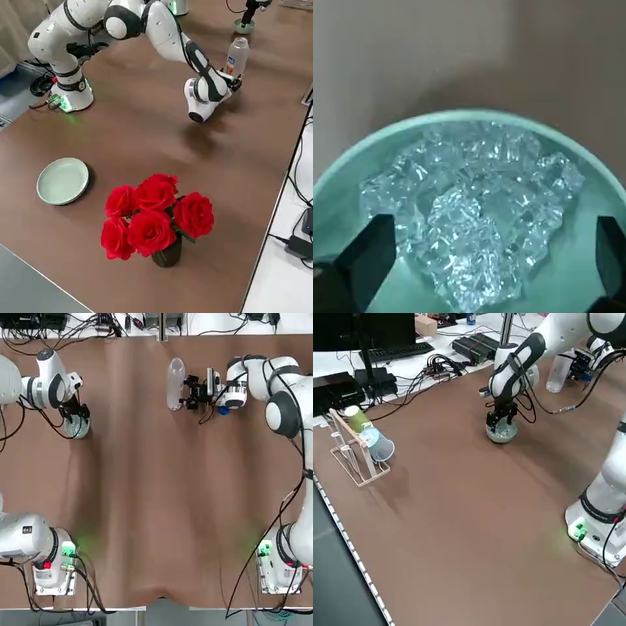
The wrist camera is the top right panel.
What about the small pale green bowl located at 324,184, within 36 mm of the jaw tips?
no
